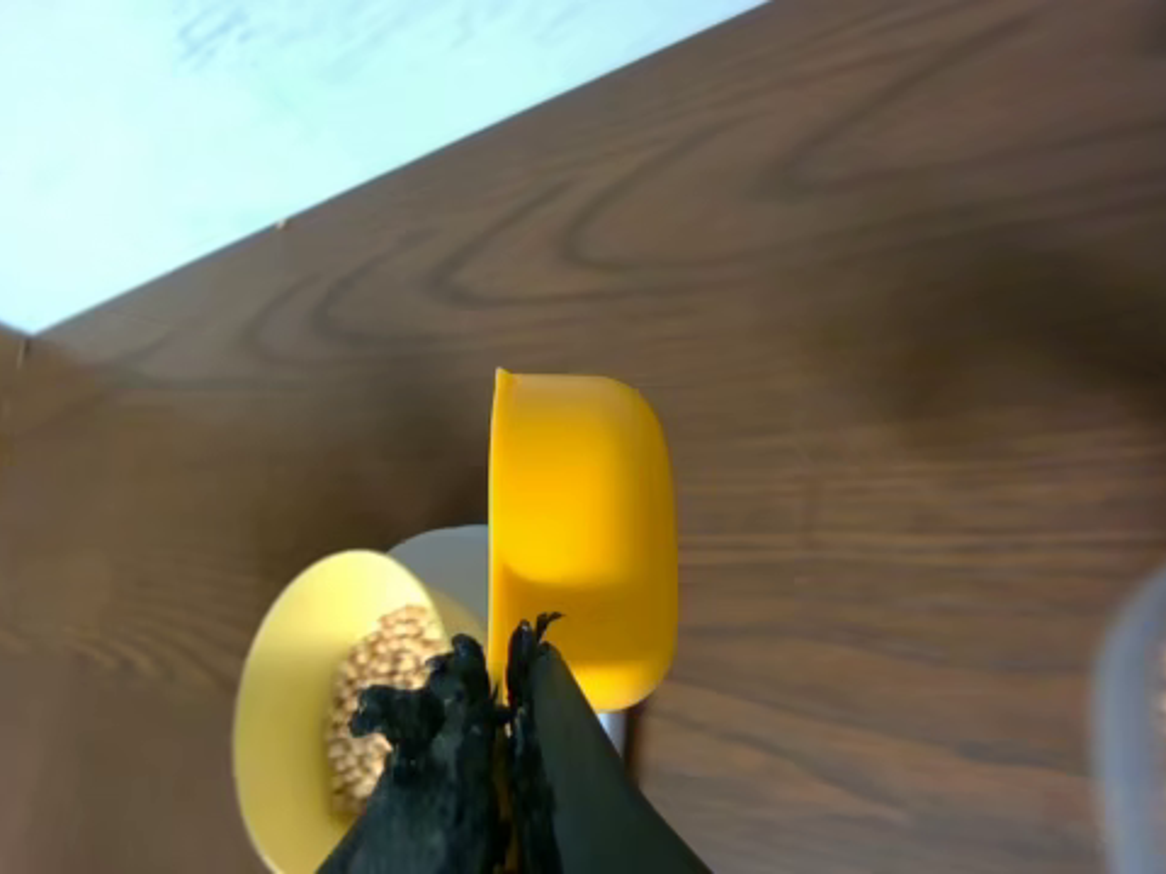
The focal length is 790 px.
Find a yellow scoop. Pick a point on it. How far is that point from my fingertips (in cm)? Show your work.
Where the fingertips would meet: at (474, 722), depth ≈ 9.5 cm
Yellow scoop: at (584, 525), depth ≈ 11.9 cm
Forward = object depth − fingertip depth = 11.9 − 9.5 = 2.4 cm
Right of the fingertips ≈ 1.6 cm
Down from the fingertips ≈ -2.1 cm
Distance = √(forward² + right² + down²) = √(2.4² + 1.6² + (-2.1)²) = 3.6 cm
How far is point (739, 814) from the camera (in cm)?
26.6
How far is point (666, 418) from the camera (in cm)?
33.7
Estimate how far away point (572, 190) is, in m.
0.42
